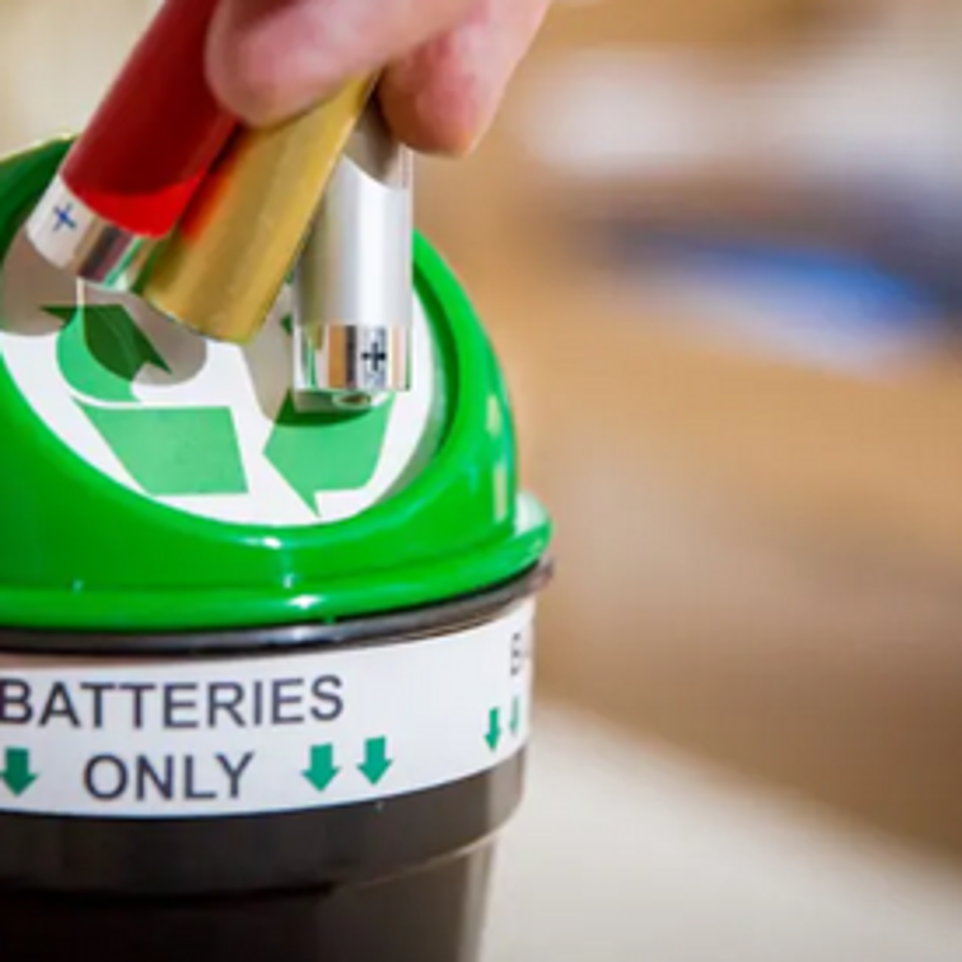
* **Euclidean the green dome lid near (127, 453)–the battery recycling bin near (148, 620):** 2.1 cm
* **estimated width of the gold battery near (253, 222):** 1.3 cm
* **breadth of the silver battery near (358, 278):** 1.4 cm
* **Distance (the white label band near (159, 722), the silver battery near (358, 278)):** 5.8 cm
